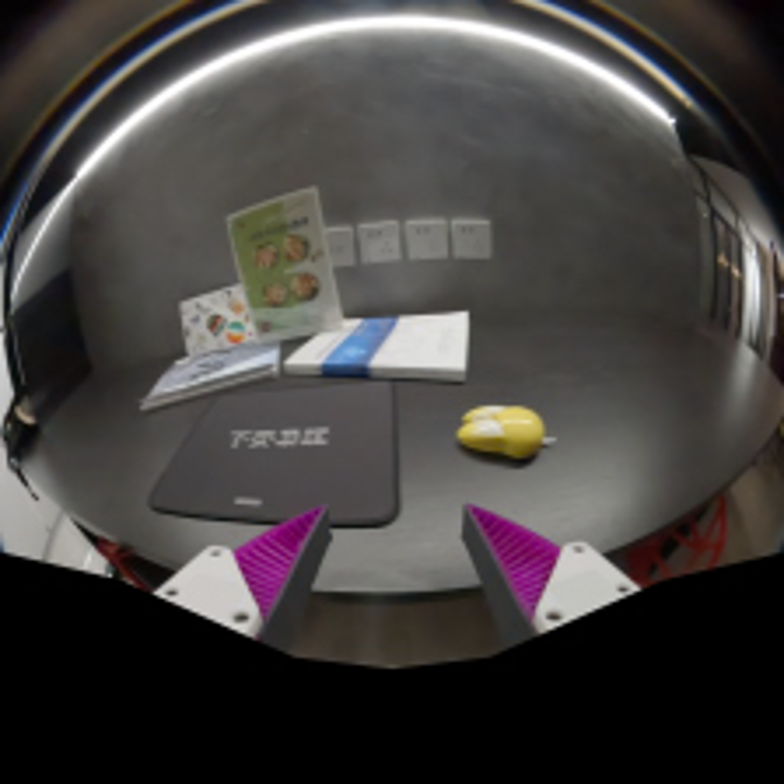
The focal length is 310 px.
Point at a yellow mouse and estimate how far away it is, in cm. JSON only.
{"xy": [502, 432], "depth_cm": 29.2}
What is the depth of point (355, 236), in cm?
60.7
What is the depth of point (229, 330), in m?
0.67
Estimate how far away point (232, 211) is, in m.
0.56
